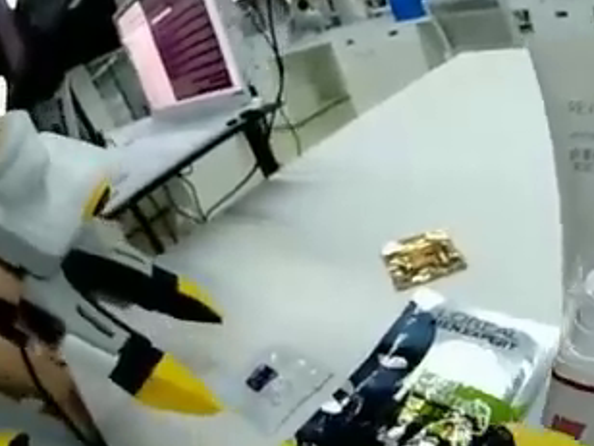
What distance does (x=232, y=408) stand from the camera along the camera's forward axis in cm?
27.3

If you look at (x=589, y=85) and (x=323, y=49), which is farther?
(x=323, y=49)

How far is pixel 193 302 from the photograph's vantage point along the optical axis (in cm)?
28.3

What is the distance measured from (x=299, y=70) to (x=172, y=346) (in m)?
3.53

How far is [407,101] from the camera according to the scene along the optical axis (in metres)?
0.79

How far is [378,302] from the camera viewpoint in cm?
32.2

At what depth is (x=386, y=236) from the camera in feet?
1.32

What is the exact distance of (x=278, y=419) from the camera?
0.822ft

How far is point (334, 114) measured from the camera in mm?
3654

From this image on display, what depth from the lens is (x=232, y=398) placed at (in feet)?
0.93

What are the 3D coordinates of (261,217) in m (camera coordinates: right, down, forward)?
(-0.048, -0.008, 0.547)

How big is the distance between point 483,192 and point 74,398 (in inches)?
18.69

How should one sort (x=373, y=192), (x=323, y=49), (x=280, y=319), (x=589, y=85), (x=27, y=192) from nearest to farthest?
(x=589, y=85) < (x=27, y=192) < (x=280, y=319) < (x=373, y=192) < (x=323, y=49)

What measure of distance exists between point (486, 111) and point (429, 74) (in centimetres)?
38.6

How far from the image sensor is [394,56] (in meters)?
2.49

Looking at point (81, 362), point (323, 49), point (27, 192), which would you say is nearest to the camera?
point (27, 192)

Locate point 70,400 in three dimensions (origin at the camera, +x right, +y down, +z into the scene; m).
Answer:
(-0.223, 0.174, 0.332)

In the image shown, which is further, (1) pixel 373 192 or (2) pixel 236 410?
(1) pixel 373 192

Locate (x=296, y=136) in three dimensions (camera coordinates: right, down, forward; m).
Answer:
(-0.002, -0.763, 3.538)

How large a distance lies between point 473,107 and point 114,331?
0.64 metres

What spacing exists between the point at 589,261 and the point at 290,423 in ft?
0.67

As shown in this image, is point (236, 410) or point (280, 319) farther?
point (280, 319)

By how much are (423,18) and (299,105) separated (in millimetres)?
1605
